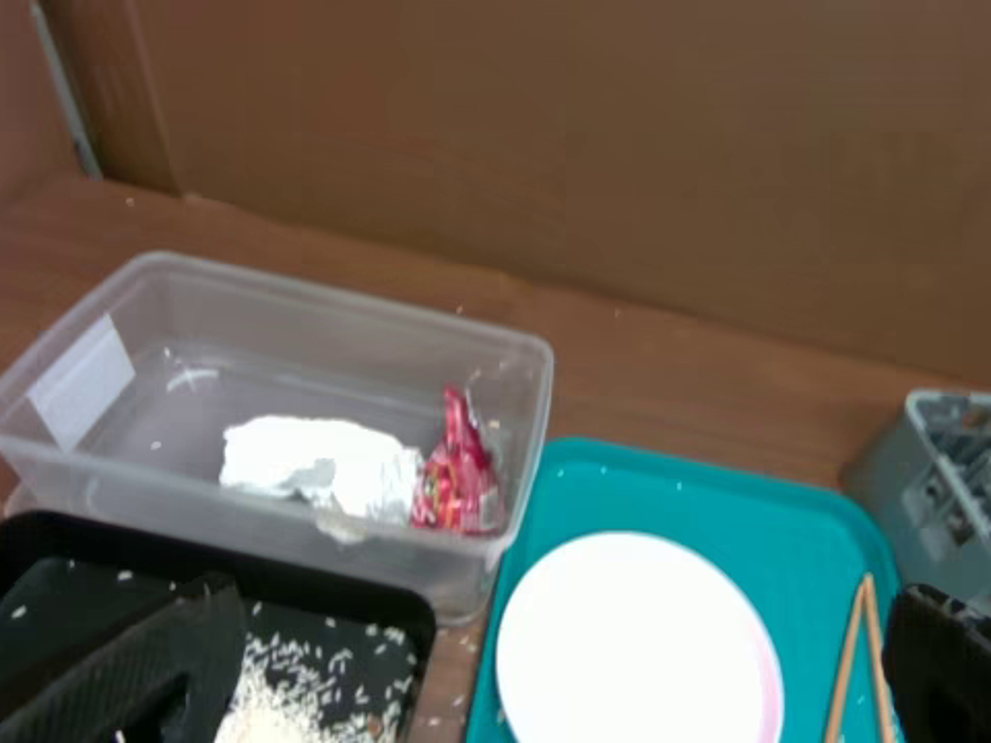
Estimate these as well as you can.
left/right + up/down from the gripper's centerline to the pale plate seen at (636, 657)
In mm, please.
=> right 46; down 293
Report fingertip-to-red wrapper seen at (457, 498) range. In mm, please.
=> 385
